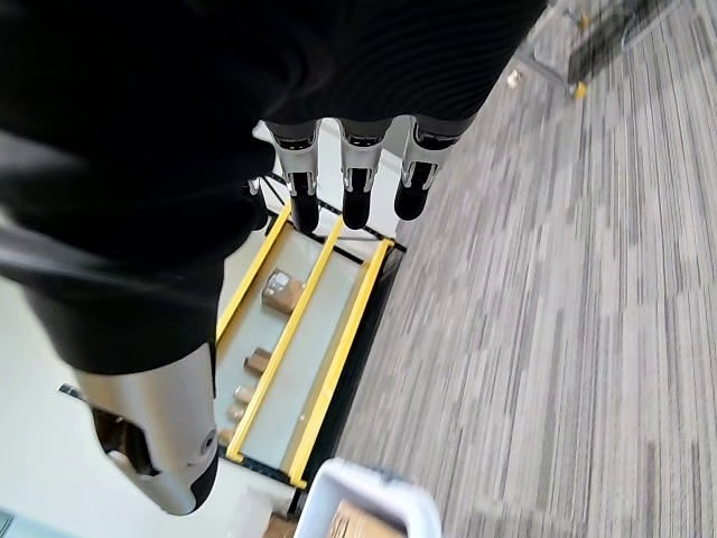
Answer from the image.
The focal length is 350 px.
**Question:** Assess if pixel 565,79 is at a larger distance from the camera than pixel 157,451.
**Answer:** yes

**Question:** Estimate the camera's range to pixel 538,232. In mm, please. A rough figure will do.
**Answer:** 1039

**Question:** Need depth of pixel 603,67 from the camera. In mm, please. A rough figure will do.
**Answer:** 1088

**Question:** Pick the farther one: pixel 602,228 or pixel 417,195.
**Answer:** pixel 602,228

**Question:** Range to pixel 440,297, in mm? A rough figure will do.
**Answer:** 1411

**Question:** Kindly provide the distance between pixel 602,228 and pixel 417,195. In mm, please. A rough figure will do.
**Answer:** 899

